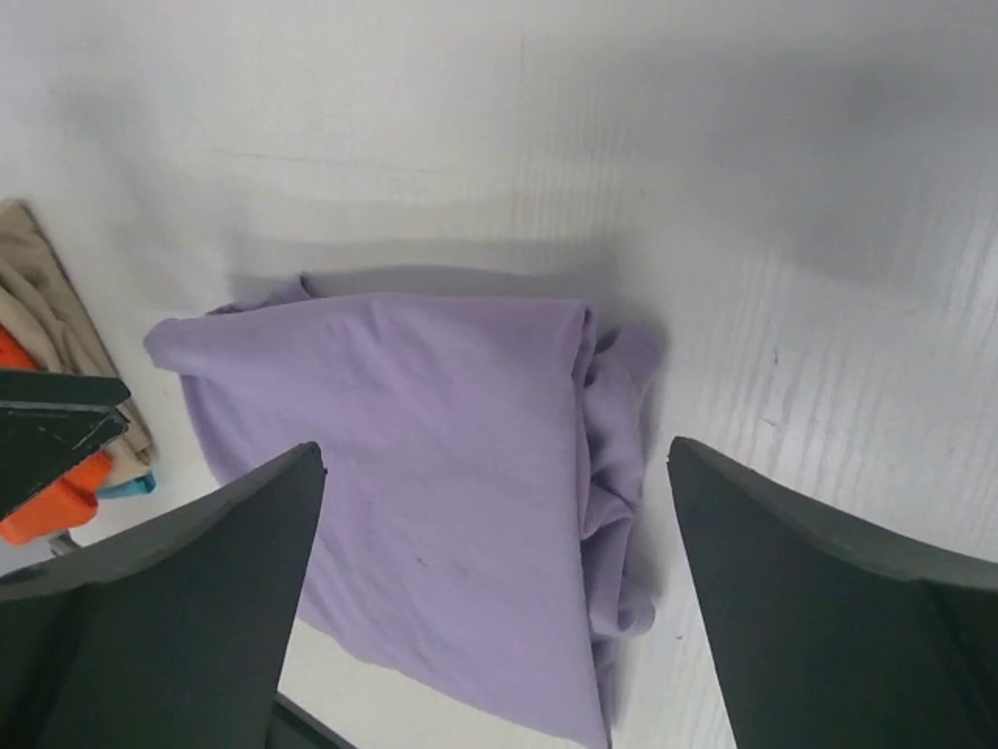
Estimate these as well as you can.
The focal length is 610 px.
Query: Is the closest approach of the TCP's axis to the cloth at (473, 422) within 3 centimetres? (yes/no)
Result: No.
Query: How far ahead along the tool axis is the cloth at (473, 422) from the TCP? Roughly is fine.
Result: 5 centimetres along the approach axis.
